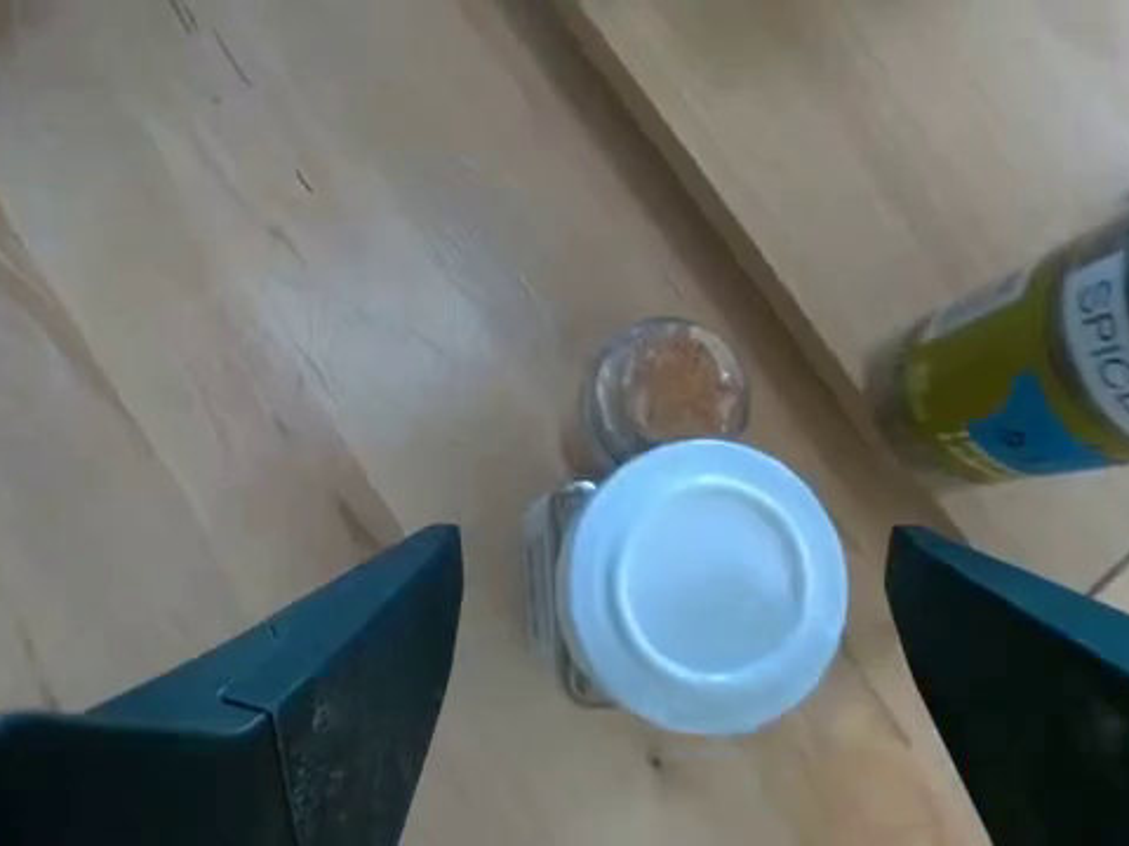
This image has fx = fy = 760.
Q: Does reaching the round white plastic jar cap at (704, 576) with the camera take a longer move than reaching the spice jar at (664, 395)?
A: no
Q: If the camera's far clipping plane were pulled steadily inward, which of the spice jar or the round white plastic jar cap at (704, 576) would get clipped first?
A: the spice jar
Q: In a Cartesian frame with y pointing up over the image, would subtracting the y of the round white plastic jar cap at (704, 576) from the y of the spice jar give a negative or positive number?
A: positive
